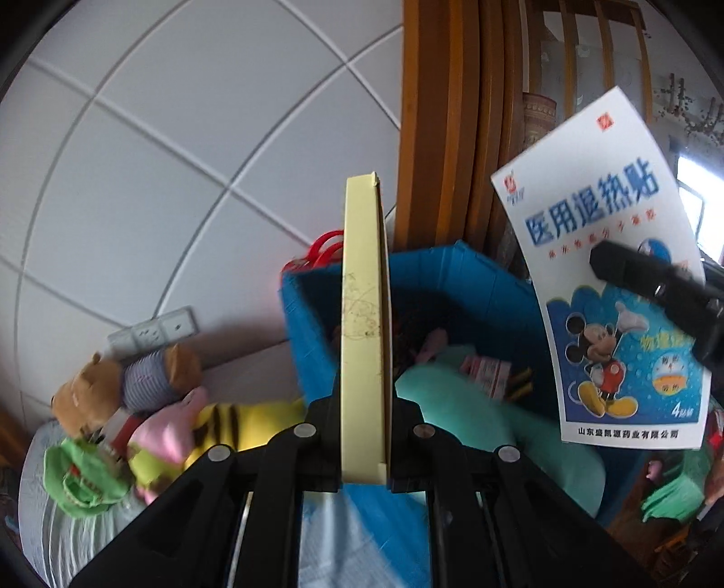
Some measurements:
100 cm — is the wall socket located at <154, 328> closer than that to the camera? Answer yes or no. Yes
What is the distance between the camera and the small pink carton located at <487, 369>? 46.6 cm
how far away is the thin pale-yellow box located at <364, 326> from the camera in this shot 7.5 cm
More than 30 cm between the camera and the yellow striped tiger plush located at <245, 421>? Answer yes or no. Yes
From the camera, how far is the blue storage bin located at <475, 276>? 56.0 cm
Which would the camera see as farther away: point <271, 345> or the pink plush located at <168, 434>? Point <271, 345>
